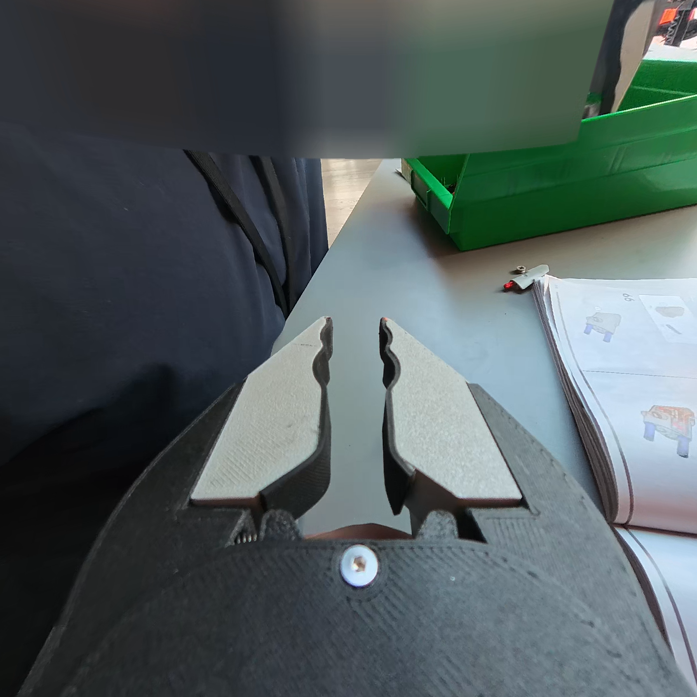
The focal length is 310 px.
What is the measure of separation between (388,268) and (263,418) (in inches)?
10.89

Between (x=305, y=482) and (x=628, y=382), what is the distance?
20.5 cm

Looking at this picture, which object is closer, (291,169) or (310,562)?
(310,562)

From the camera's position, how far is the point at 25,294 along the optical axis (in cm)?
13.2

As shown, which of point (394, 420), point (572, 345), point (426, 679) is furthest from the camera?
point (572, 345)

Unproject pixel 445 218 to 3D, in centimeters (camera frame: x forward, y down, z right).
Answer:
(30.6, -12.9, 9.6)

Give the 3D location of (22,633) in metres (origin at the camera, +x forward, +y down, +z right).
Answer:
(0.214, 0.189, -0.216)

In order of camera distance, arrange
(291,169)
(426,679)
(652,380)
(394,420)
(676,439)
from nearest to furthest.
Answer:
(426,679) → (394,420) → (676,439) → (652,380) → (291,169)

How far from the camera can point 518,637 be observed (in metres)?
0.042

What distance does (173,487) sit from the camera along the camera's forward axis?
0.066m

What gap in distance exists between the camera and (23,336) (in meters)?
0.133

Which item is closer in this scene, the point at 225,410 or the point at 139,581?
the point at 139,581

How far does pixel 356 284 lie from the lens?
12.61 inches

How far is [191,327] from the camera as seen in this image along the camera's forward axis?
201mm

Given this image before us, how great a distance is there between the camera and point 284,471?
0.069 meters

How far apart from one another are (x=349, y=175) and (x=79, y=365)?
351.6 centimetres

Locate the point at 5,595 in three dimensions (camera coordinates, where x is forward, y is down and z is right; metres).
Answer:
(0.196, 0.149, -0.208)

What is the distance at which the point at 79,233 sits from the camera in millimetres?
147

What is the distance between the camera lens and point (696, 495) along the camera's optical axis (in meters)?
0.128

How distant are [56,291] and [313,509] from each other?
0.523 ft

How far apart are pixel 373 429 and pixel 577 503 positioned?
0.142 metres

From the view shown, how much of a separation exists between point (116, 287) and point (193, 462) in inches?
5.27
